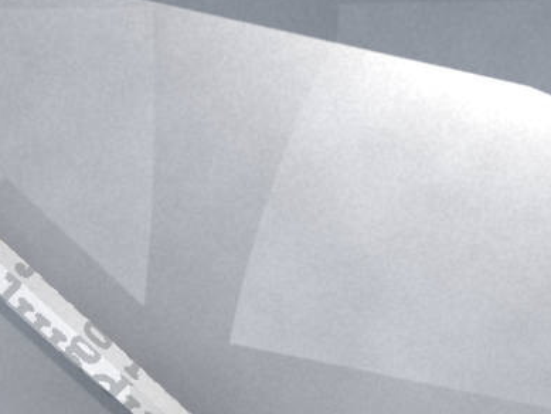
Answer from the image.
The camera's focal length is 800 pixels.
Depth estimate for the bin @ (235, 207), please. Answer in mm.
144 millimeters.
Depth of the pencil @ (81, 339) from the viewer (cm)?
13.8 centimeters.
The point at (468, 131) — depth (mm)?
145 millimeters.
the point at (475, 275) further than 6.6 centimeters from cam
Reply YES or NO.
YES.
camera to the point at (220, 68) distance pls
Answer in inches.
5.5 inches.
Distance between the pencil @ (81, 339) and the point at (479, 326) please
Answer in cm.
7.4 centimeters.
